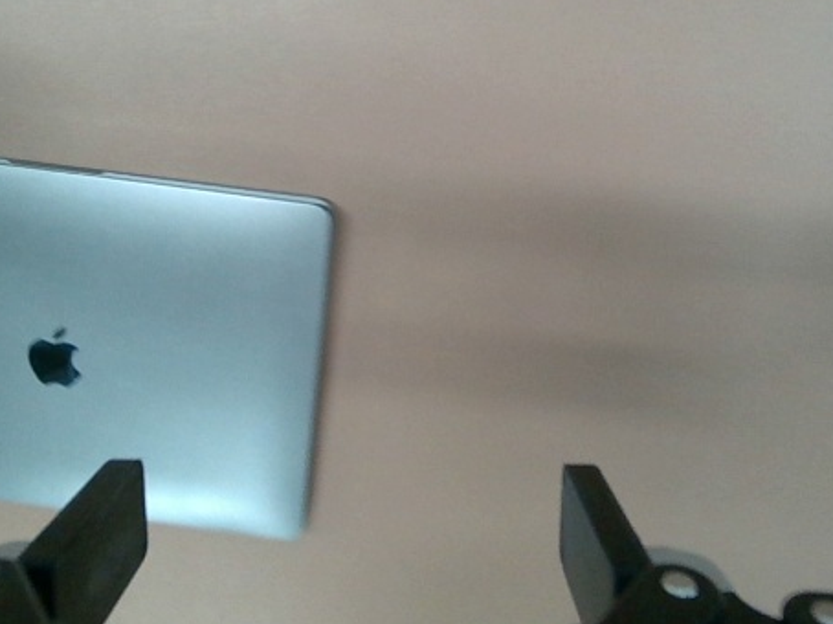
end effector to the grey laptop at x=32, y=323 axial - 0.24 m.
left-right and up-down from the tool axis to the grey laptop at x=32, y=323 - Left: 0.20 m, down: 0.03 m.
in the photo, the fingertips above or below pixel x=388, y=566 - Above.
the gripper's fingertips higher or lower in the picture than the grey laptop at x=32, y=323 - Lower.
